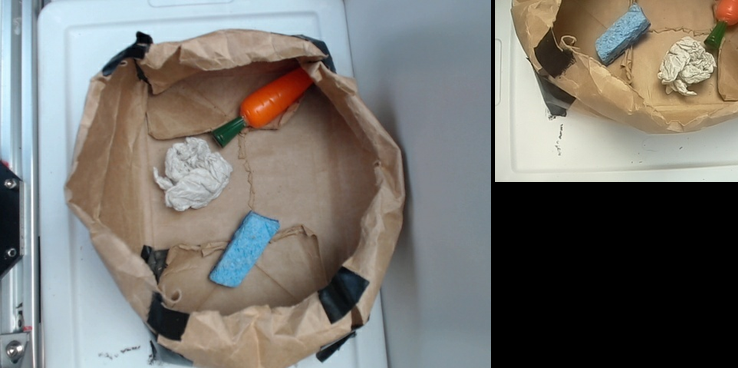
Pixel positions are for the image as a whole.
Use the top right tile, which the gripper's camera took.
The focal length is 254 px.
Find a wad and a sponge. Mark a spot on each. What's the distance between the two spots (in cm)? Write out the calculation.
Wad: pixel (687, 65), depth ≈ 25.9 cm
Sponge: pixel (622, 33), depth ≈ 26.5 cm
Difference in the image plane ≈ 7.5 cm
Depth difference = 26.5 - 25.9 = 0.6 cm
Straight-line distance = sqrt(difference in the image plane^2 + depth difference^2) = sqrt(7.5^2 + 0.6^2) = 7.5 cm
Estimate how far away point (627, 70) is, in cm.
27.7
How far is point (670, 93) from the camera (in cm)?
28.3
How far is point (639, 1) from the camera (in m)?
0.295
